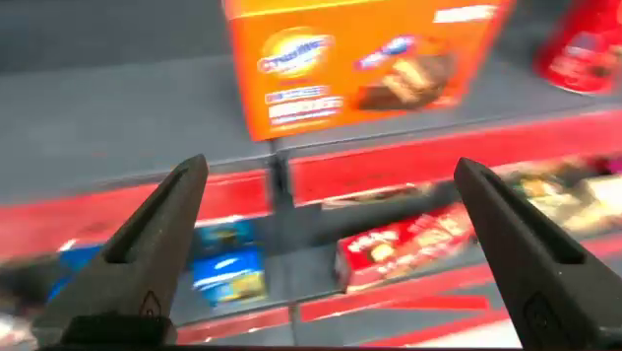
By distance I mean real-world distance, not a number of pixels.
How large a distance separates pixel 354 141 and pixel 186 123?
0.133 m

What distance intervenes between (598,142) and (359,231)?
427 mm

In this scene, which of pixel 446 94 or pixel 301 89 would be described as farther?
pixel 446 94

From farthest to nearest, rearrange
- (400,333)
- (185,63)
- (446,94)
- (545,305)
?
1. (400,333)
2. (185,63)
3. (446,94)
4. (545,305)

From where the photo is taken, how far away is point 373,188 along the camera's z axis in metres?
0.259

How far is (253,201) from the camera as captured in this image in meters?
0.242

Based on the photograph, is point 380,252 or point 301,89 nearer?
point 301,89

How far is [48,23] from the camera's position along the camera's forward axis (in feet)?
1.109

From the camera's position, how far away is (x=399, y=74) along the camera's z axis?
0.736 ft

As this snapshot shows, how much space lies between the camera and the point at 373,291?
1.926 feet

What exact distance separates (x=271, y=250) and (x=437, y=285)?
1.061 ft

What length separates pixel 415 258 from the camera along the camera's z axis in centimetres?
53.6

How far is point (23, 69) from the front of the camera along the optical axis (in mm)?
294

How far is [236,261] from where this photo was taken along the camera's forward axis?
48.2 cm

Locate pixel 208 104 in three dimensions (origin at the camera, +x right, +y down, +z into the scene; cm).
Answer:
(-8.6, -6.0, 26.9)

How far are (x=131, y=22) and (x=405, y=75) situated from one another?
299 millimetres

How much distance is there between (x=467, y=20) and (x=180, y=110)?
0.722 ft

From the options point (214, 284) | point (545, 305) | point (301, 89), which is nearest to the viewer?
point (545, 305)

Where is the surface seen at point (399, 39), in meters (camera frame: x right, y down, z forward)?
(0.056, -0.085, 0.202)

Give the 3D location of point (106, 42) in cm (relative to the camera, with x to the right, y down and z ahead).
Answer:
(-20.4, -13.2, 31.8)

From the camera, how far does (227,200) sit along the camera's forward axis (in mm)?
237

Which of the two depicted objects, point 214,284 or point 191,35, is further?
point 214,284

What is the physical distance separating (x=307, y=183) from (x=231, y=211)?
6.1 cm
